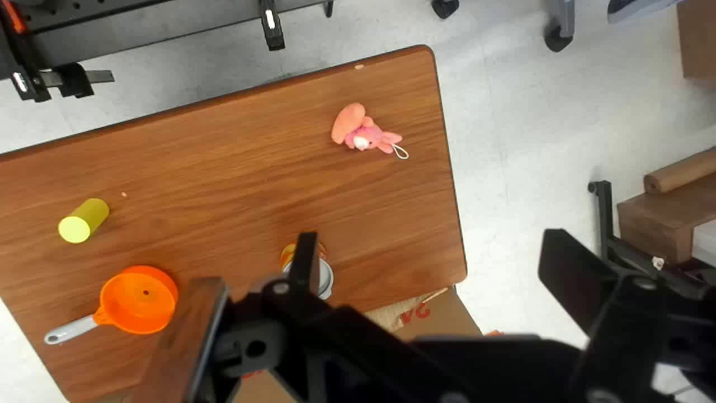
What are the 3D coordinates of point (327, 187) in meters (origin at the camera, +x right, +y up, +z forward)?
(-0.040, 0.020, 0.524)

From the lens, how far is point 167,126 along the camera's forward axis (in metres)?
0.466

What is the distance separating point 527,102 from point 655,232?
611mm

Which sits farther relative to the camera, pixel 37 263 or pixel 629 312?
pixel 37 263

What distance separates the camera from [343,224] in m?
0.546

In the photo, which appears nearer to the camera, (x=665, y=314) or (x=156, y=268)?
(x=665, y=314)

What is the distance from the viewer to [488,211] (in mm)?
1392

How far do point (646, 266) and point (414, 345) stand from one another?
1589 mm

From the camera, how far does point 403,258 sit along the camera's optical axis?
1.892 feet

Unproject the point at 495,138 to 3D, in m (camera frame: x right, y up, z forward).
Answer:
(0.436, 0.205, 1.311)

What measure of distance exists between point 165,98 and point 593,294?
1182 millimetres

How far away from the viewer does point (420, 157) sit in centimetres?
53.3

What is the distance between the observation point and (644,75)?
132.9 centimetres

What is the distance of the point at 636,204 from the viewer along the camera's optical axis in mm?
1433

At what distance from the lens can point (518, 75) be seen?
1.259m

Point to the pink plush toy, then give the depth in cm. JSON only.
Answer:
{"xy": [366, 131], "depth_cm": 49.3}

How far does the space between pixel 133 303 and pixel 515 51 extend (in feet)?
3.904

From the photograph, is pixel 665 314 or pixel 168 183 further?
pixel 168 183
